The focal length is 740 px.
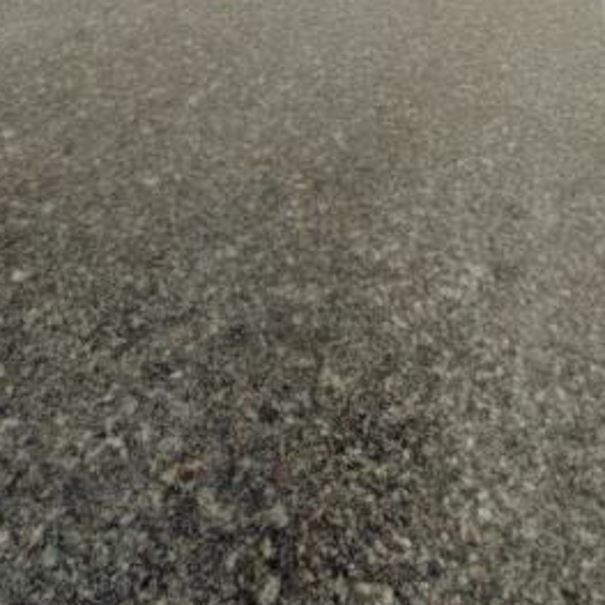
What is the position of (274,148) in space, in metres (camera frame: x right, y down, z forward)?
(-0.21, -1.07, 5.03)

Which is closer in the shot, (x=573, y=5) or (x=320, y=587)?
(x=320, y=587)

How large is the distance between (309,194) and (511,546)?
238cm

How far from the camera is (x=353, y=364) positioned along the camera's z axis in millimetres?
3874

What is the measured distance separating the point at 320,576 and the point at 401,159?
3106mm

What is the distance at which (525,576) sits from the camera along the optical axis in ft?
10.9

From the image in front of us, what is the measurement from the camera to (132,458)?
320 cm

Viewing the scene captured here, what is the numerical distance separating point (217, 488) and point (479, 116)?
3.94 meters

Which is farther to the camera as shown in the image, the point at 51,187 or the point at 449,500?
the point at 51,187

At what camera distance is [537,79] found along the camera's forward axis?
6568mm

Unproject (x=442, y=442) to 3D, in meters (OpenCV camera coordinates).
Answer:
(0.64, 0.66, 3.68)

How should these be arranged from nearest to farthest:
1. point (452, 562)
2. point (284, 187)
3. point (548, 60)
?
1. point (452, 562)
2. point (284, 187)
3. point (548, 60)

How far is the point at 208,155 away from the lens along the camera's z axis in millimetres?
4830

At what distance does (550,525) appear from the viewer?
353 cm

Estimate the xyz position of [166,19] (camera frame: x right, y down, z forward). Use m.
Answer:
(-1.17, -2.41, 6.04)

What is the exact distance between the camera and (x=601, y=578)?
3.42 m

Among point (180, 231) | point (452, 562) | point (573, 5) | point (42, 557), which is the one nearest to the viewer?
point (42, 557)

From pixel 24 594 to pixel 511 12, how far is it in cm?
691

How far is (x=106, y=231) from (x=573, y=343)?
2.72m

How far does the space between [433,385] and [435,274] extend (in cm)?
84

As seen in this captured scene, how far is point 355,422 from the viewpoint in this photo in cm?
363

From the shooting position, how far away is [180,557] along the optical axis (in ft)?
9.72

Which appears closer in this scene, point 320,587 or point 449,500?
point 320,587
